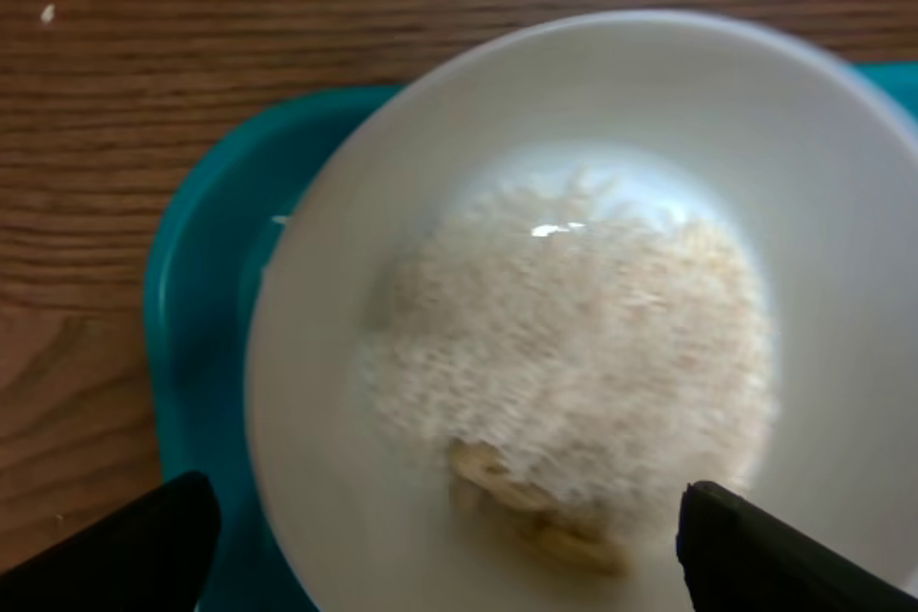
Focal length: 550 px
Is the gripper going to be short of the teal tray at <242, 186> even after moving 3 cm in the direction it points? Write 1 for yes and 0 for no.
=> 1
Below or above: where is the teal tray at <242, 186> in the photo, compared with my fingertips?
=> above
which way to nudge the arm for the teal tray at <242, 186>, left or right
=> left
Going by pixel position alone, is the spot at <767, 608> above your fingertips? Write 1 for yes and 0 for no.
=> 0
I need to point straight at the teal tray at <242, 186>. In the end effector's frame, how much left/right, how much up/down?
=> left: 4.4 cm, then up: 4.4 cm
